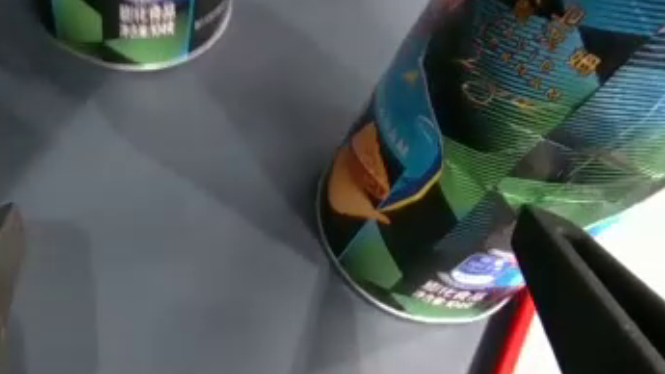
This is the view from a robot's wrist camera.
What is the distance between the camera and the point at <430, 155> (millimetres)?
Roughly 141 millimetres
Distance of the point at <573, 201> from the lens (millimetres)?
Roughly 136 millimetres
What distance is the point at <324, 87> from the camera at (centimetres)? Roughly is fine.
Roughly 22 centimetres
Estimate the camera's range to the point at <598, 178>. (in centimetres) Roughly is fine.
Roughly 13 centimetres
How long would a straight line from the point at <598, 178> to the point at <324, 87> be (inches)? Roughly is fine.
Roughly 4 inches
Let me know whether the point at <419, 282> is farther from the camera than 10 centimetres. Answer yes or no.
Yes
